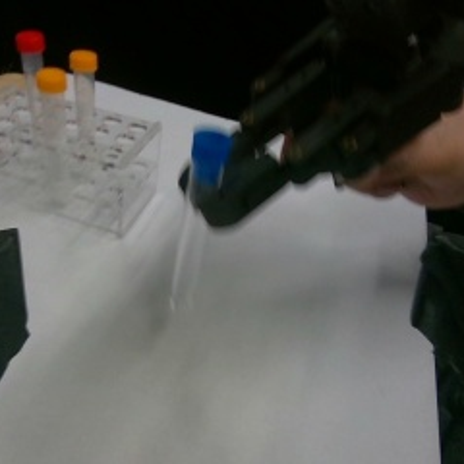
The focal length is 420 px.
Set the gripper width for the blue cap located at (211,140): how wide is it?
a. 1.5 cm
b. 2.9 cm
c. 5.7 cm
a
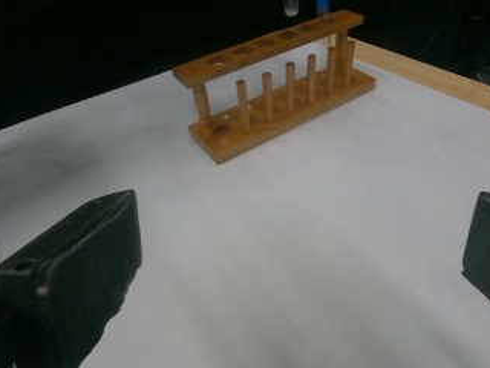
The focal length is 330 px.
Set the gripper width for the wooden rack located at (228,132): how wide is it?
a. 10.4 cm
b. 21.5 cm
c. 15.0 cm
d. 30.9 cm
a
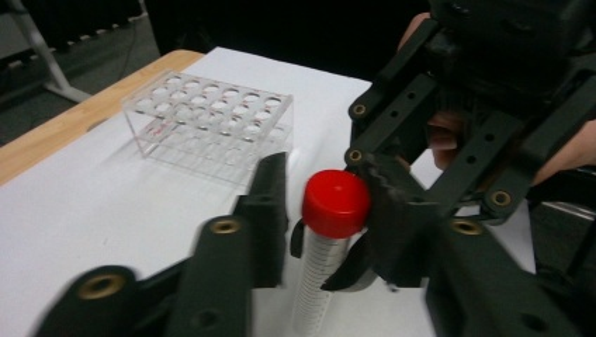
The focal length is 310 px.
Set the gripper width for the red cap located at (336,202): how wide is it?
2.1 cm
